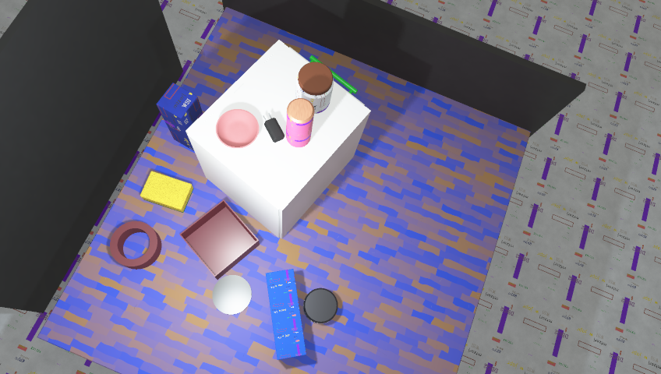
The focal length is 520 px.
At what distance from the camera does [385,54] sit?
1436 mm

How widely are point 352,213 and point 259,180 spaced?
14.72 inches

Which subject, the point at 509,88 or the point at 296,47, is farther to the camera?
the point at 296,47

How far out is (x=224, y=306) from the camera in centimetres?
127.1

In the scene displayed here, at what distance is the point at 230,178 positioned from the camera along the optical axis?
1152 millimetres

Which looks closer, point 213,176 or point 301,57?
point 301,57

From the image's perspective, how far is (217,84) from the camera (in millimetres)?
1451

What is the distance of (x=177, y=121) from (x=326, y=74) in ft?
1.32

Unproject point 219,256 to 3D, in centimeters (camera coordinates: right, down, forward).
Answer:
(-28.1, 17.6, 130.7)

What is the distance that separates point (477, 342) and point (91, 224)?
147.2 cm

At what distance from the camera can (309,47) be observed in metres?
1.51

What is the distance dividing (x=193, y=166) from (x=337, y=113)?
1.505ft

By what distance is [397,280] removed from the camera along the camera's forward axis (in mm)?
1334

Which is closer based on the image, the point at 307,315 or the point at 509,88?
the point at 307,315

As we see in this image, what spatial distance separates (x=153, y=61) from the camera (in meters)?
1.83

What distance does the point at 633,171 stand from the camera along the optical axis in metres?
2.17

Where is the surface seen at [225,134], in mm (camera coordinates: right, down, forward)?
(-221, -111, 1093)
